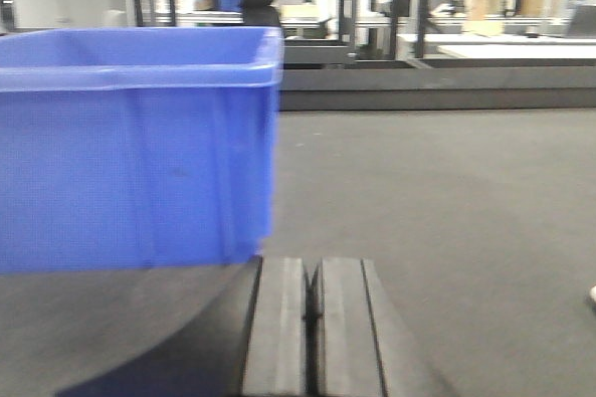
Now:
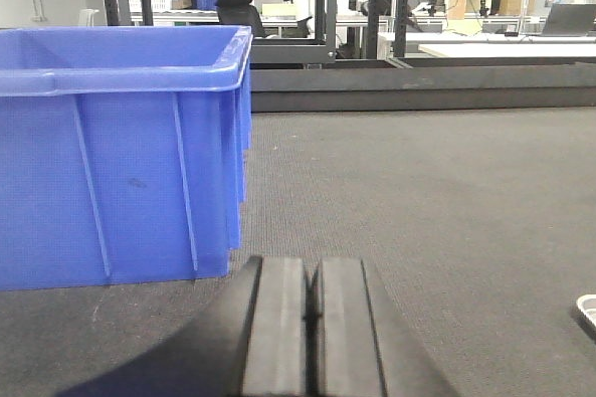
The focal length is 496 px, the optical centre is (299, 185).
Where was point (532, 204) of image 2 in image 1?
[550, 200]
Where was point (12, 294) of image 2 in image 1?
[62, 274]
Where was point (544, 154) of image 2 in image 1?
[564, 153]
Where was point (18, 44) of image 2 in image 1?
[62, 43]
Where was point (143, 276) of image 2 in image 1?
[181, 260]
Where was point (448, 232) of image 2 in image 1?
[468, 225]
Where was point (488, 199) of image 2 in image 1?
[508, 195]
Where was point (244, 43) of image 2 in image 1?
[274, 43]
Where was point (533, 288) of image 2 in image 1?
[550, 278]
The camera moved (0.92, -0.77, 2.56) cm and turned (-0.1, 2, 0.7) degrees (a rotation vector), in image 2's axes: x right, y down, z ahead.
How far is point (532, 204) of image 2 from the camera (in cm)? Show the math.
Match in image 1: (550, 200)
Lens distortion: small
Without the rotation = (550, 200) rotated by (0.1, -2, -0.7) degrees = (529, 196)
Shift in y = 196 - 204 = -8 px, too small to triangulate
Estimated depth ~ 54.8 cm
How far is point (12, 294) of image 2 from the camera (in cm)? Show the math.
Match in image 1: (62, 274)
Lens distortion: small
Without the rotation = (62, 274) rotated by (0.1, -2, -0.7) degrees = (42, 278)
Shift in x = 42 - 12 = 30 px
Pixels from centre = 42 - 299 = -257 px
Depth = (focal length * move right - pixels from centre * move ahead) / shift = (496 * 0.92 - (-257) * 2.56) / 30 = (456.32 - (-657.92)) / 30 = 1114.24 / 30 = 37.1 cm
